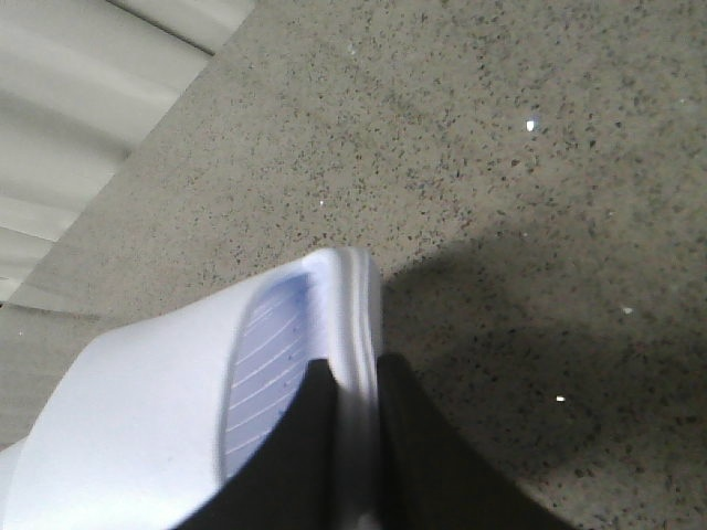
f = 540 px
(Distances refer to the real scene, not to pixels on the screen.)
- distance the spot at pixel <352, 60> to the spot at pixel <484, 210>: 15.3cm.
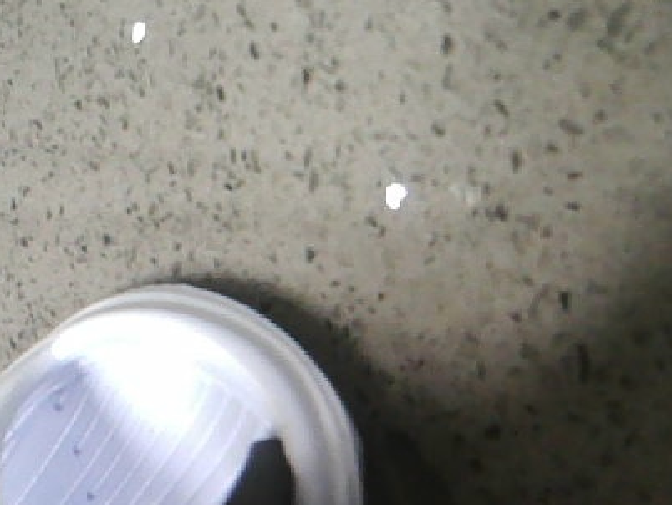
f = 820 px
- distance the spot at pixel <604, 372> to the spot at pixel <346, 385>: 4.3cm.
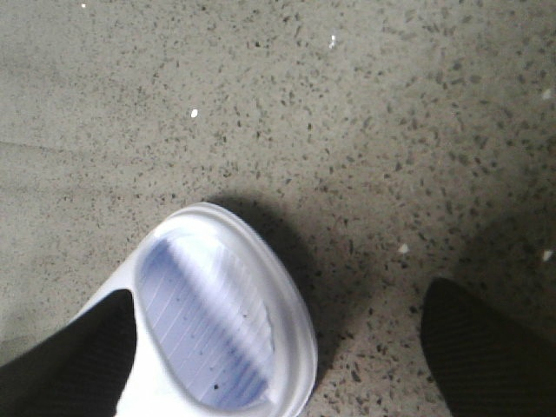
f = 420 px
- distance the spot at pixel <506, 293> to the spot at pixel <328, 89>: 8.9cm.
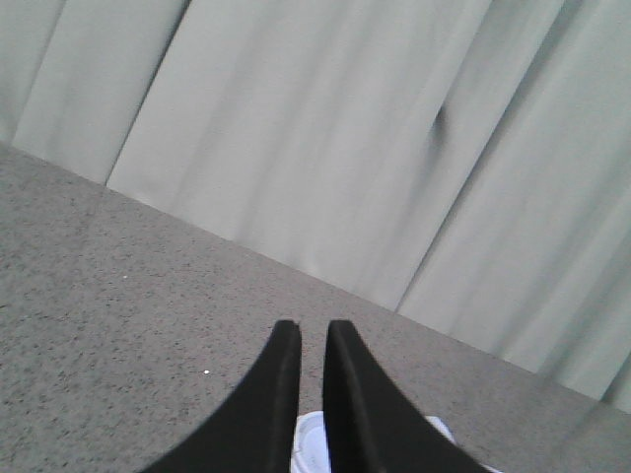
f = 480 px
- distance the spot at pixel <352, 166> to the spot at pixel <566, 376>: 49.6cm.
